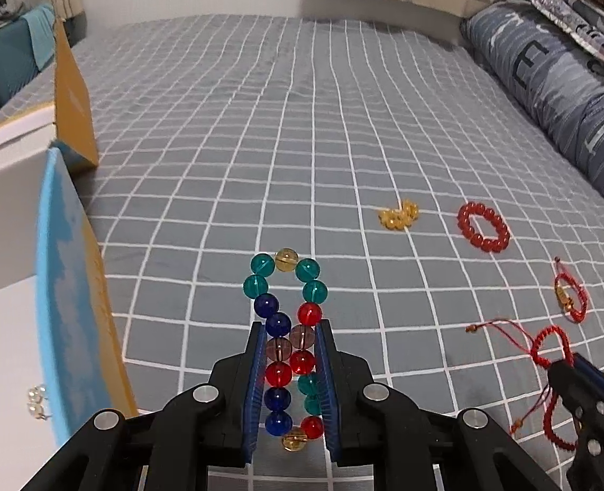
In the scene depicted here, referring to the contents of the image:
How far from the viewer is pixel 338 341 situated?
0.24 meters

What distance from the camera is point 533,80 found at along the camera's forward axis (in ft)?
2.02

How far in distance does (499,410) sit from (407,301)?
0.409ft

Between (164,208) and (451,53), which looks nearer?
(164,208)

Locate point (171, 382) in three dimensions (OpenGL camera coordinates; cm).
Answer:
(-9.2, -9.7, -20.3)

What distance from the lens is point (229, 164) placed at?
1.270 feet

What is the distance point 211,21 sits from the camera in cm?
85.7

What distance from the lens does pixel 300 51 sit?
2.543 feet

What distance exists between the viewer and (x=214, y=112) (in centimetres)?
50.2

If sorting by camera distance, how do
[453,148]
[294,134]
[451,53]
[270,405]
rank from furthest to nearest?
1. [451,53]
2. [453,148]
3. [294,134]
4. [270,405]

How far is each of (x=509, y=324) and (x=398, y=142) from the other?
32.5 centimetres

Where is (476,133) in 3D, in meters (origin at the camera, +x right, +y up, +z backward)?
(0.353, 0.228, -0.561)

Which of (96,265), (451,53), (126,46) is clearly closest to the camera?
(96,265)

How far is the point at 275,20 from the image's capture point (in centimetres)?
89.1

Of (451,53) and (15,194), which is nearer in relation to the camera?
(15,194)

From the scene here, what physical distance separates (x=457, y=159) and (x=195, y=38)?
0.80 m

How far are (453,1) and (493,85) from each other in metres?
0.30

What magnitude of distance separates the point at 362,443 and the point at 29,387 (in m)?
0.26

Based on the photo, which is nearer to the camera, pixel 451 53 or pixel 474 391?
pixel 474 391

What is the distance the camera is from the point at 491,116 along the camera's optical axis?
651mm

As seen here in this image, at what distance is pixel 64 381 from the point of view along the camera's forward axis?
95 mm

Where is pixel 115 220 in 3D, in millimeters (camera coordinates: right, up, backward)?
(-194, 28, -298)

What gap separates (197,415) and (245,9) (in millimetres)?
1213
